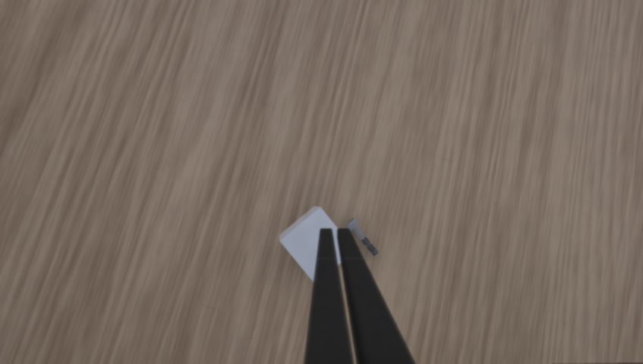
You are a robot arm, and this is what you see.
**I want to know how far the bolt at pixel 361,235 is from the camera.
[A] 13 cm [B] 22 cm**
[B]

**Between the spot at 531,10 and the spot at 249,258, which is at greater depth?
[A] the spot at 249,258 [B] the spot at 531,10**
[B]

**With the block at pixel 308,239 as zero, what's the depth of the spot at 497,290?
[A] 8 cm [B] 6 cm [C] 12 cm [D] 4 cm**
[B]

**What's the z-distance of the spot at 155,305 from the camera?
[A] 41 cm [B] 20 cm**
[B]

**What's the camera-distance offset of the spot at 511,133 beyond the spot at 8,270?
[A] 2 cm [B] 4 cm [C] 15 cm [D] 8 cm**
[D]

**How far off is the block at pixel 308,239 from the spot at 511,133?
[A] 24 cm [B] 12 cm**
[A]

